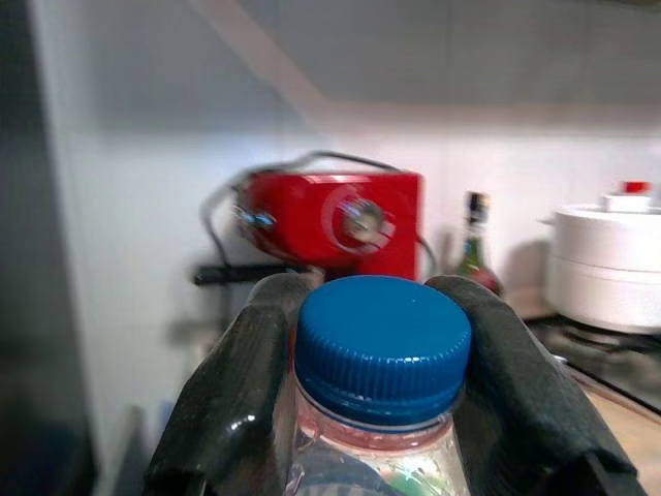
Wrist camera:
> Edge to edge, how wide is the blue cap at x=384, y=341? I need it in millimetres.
Roughly 27 millimetres.
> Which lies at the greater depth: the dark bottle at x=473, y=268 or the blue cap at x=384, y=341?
The dark bottle is farther.
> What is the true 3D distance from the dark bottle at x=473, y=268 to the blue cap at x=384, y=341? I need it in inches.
About 24.3 inches apart.
